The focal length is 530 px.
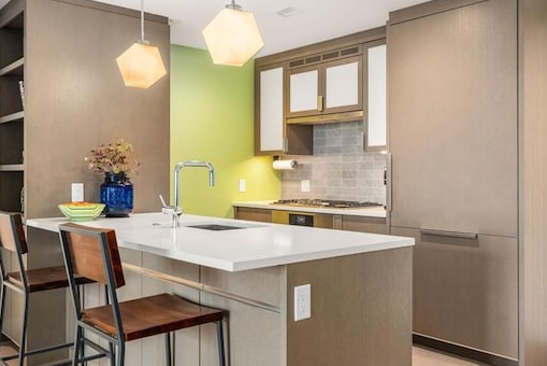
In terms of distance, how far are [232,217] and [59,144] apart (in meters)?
2.18

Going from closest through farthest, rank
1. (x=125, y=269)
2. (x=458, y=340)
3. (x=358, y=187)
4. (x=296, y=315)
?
(x=296, y=315)
(x=125, y=269)
(x=458, y=340)
(x=358, y=187)

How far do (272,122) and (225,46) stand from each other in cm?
301

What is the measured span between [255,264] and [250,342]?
1.40 ft

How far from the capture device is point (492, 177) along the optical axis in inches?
127

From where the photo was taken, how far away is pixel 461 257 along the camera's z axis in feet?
11.1

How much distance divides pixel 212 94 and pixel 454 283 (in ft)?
9.25

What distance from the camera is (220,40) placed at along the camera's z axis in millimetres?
2192

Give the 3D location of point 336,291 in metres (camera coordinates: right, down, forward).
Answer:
(0.24, 0.41, 2.04)

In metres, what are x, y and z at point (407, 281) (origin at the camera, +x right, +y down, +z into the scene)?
(0.59, 0.43, 2.33)

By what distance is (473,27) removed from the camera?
328 centimetres

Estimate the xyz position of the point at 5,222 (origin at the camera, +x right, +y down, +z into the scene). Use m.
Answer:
(-1.38, 0.20, 2.74)

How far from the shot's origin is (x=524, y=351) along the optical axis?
311 centimetres

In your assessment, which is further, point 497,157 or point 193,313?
point 497,157

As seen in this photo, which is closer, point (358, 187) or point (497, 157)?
point (497, 157)

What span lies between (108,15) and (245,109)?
1.97 meters

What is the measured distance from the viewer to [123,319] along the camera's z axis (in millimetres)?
2106

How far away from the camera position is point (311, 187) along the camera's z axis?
528cm

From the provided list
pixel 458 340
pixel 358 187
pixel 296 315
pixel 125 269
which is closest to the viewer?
pixel 296 315

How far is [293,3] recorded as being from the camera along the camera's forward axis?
3594 millimetres

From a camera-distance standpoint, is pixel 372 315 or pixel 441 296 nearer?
pixel 372 315

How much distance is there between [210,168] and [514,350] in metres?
2.09

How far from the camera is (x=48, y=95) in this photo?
11.1 feet
